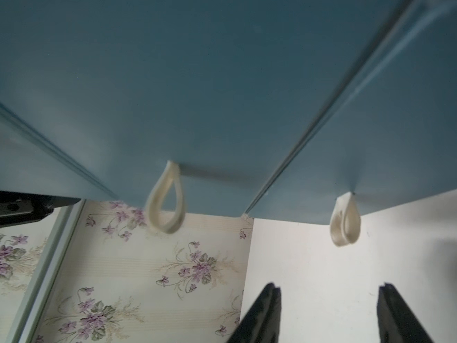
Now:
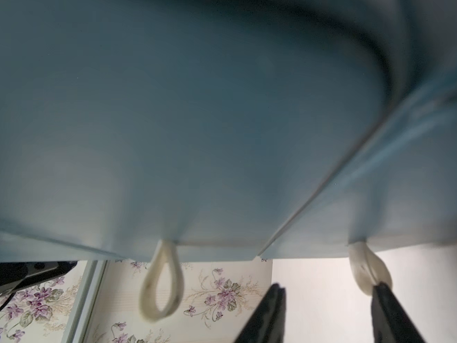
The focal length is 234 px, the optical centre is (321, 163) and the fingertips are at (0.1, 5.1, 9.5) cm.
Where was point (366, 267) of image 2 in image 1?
[343, 214]
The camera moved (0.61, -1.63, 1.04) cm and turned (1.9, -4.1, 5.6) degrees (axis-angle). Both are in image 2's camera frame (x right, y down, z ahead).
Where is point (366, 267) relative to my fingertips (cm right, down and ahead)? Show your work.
In image 1: (343, 214)
Lens distortion: small
With the camera's turn undone = (343, 214) rotated by (-1.9, 4.1, -5.6) degrees = (366, 219)
Disparity in y = 219 - 267 = -48 px
Pixels from centre = 219 - 163 = 56 px
Depth = (focal length * move down - pixels from centre * move ahead) / disparity = (234 * (-1.63) - 56 * 1.04) / (-48) = (-381.42 - 58.24) / (-48) = -439.66 / (-48) = 9.2 cm
Right of the camera ≈ 1.7 cm
Down from the camera ≈ 3.8 cm
From the fingertips = (right, down, depth) - fingertips = (1.7, 3.8, 9.2) - (0.1, 5.1, 9.5) = (1.6, -1.3, -0.3) cm
Between the fingers? maybe
